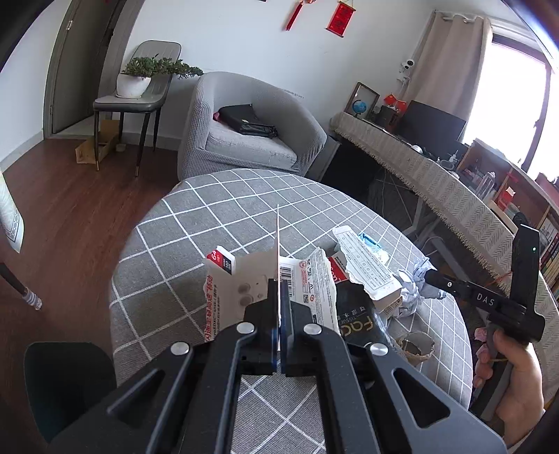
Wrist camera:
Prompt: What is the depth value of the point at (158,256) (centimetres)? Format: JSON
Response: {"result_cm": 15.3}

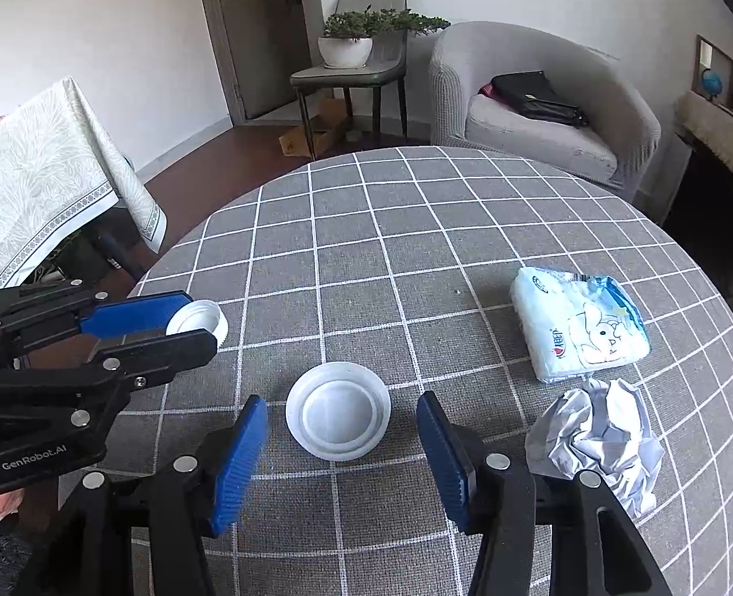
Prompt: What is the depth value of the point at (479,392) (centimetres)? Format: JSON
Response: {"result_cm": 13.1}

